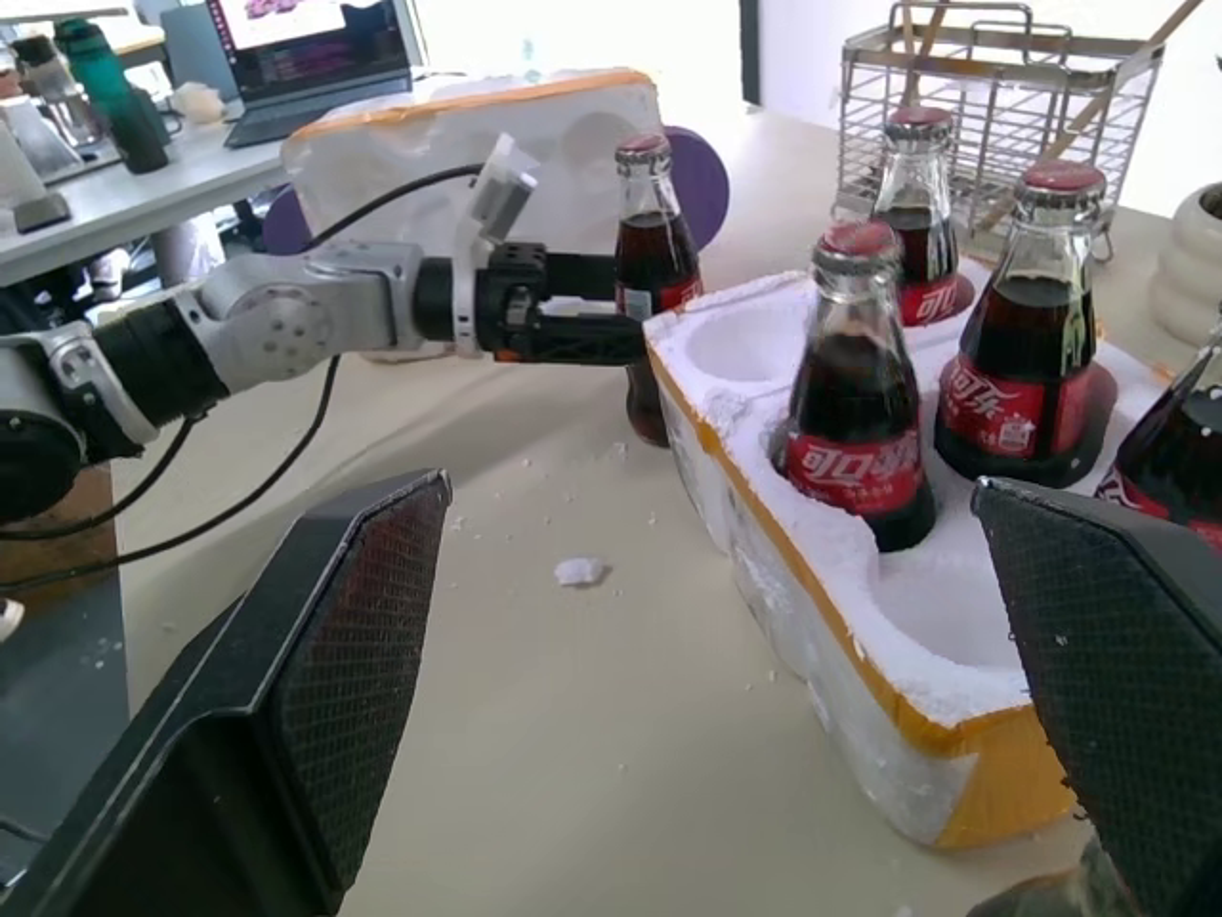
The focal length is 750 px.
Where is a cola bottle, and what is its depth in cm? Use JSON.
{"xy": [854, 400], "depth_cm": 26.4}
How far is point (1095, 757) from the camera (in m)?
0.076
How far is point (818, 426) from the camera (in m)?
0.273
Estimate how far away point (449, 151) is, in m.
0.494
